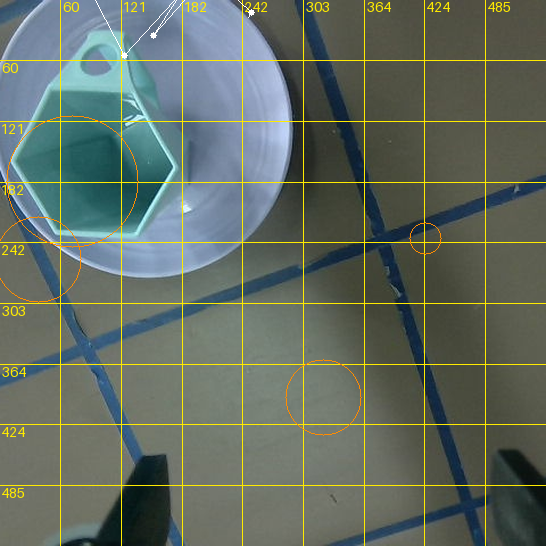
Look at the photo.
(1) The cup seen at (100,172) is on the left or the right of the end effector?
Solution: Left, no doubt.
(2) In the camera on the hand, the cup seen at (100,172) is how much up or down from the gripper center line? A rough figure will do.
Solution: Approximately 104 mm up.
